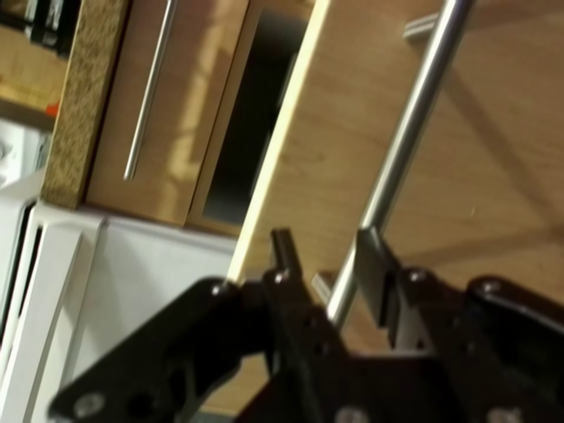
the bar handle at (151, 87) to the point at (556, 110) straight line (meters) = 0.371
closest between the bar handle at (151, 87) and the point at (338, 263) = point at (338, 263)
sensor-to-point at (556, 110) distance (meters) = 0.235
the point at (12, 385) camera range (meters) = 0.444
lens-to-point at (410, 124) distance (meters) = 0.182
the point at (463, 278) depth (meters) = 0.251
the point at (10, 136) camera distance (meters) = 0.909
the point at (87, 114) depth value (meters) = 0.449
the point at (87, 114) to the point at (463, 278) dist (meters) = 0.395
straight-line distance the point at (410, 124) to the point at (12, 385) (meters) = 0.487
